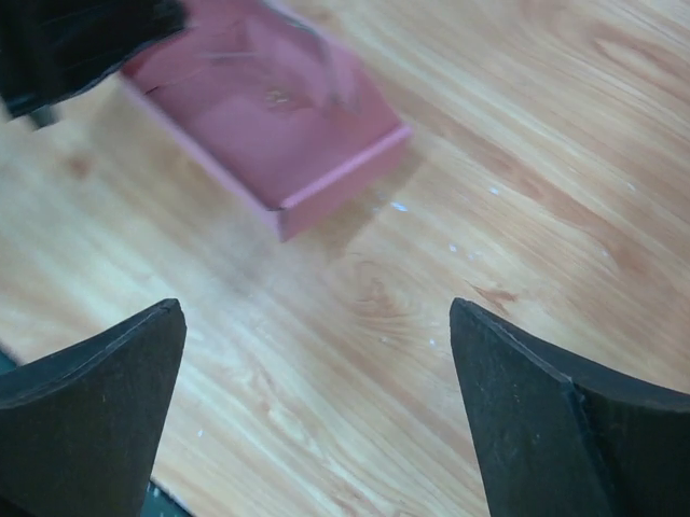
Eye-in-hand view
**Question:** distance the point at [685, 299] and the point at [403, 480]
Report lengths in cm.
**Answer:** 18.1

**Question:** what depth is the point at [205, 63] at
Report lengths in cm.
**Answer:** 27.6

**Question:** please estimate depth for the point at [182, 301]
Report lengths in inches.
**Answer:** 10.5

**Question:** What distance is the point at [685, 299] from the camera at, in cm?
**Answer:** 25.9

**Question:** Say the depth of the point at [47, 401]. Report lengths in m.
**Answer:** 0.072

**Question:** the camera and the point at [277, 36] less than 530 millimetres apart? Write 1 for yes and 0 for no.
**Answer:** 1

